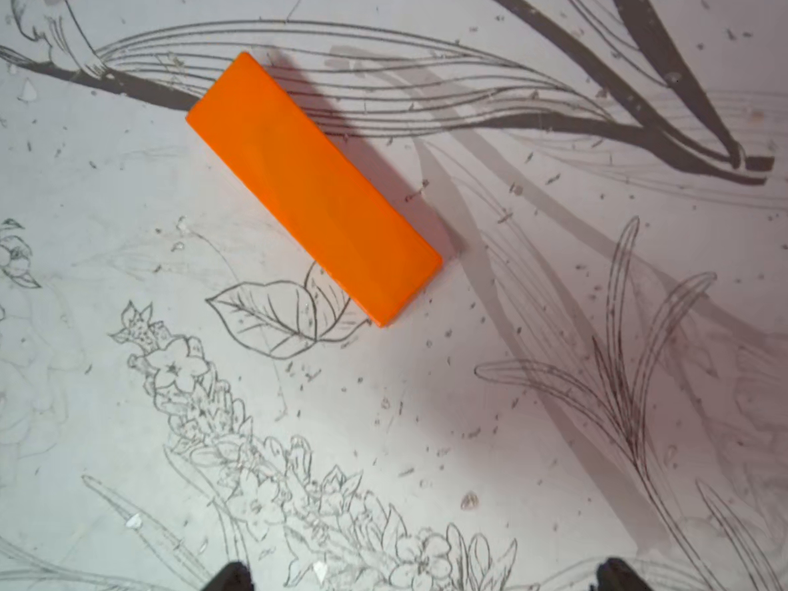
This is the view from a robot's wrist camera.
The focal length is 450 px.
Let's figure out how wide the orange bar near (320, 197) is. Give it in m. 0.028 m.
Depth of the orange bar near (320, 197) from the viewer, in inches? 5.6 in.
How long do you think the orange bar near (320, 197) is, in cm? 8.9 cm.
